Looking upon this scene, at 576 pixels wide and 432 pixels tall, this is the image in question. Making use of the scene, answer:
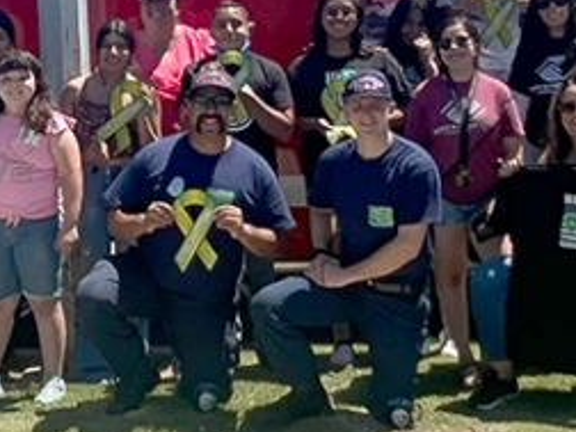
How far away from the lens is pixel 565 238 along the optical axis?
7492 mm

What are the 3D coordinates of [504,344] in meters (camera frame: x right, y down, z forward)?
(0.88, 0.52, 7.80)

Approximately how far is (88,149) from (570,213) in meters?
2.09

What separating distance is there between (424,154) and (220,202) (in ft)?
2.67

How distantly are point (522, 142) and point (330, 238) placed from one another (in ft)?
3.29

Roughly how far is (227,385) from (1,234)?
44.7 inches

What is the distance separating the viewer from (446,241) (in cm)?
806

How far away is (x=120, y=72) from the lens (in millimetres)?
8038

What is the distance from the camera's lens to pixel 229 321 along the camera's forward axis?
764cm

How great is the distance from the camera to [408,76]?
8.58m

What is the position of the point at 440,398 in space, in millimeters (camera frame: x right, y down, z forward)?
(633, 765, 7994)

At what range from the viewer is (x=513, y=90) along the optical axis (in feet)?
28.1

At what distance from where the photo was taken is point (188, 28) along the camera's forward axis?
8.76m

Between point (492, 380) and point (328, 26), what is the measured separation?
66.5 inches

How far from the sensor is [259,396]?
7963 millimetres

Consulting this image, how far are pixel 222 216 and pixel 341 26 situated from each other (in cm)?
132

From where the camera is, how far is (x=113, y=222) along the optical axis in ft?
24.3

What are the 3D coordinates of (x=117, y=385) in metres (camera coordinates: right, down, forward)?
(-0.70, 0.69, 7.68)
